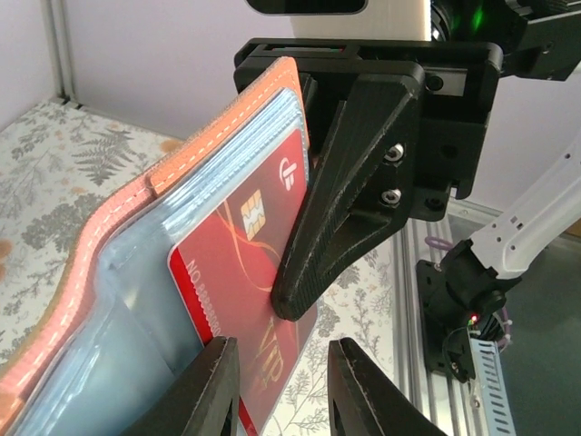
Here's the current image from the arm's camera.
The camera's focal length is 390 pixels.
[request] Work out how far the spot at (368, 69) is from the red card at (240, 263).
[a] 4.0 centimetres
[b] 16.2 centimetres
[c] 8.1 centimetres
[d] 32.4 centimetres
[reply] [c]
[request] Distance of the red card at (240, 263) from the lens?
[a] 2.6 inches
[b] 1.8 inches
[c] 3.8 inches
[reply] [c]
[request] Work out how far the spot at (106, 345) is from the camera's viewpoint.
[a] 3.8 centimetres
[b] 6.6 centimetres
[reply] [b]
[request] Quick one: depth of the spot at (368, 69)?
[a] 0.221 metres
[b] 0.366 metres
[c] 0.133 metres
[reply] [c]
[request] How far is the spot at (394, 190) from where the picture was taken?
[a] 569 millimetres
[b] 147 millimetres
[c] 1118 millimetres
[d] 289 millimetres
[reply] [b]
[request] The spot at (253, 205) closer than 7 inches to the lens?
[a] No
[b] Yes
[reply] [b]
